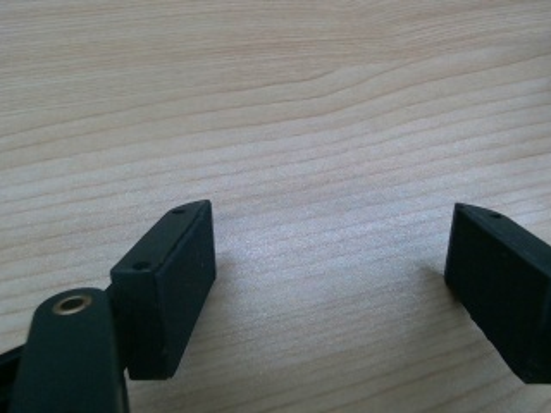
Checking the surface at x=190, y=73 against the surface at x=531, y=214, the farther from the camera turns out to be the surface at x=190, y=73.
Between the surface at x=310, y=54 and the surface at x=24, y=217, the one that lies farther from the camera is the surface at x=310, y=54.
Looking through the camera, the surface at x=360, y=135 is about 133mm away.
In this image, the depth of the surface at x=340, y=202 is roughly 120mm.
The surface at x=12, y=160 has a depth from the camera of 132mm.
